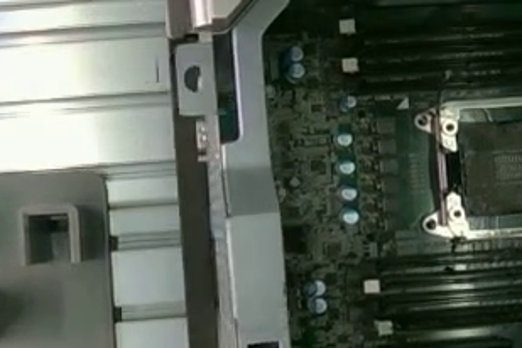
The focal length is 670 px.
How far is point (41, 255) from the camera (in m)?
0.347
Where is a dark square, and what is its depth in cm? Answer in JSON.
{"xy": [512, 159], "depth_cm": 36.0}
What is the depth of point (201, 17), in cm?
21.9
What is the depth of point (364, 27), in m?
0.360
